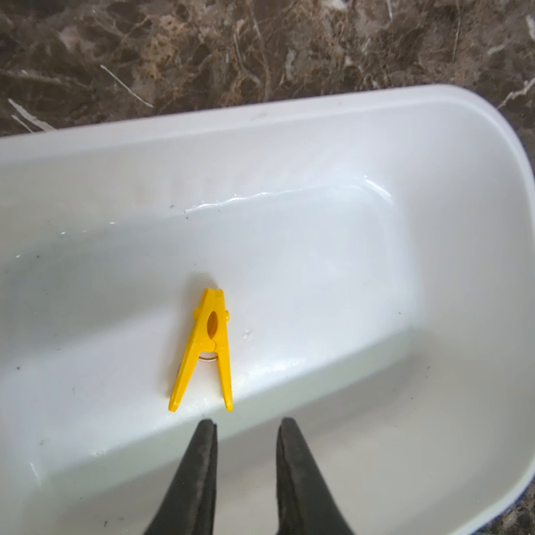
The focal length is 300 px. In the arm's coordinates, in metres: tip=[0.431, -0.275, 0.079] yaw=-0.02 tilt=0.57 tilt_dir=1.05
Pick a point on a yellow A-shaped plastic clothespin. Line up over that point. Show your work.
Yellow A-shaped plastic clothespin: pixel (207, 339)
Going straight down, the gripper lands at: (212, 377)
Offset right in the image ≈ -0.004 m
Offset up in the image ≈ 0.021 m
Image right, in the arm's axes = (cos(yaw), sin(yaw)) = (cos(-0.02), sin(-0.02)) = (1.000, -0.020)
Image up, in the arm's axes = (-sin(yaw), cos(yaw)) = (0.020, 1.000)
Move = offset right · image right + offset up · image up = -0.004 · (1.000, -0.020) + 0.021 · (0.020, 1.000) = (-0.004, 0.021) m
Goal = tip + move = (0.431, -0.275) + (-0.004, 0.021) = (0.427, -0.254) m
Distance to move = √((-0.004)² + 0.021²) = 0.021 m
Lined up to begin with (within 0.02 m)? 0.021 ≥ 0.02, so no
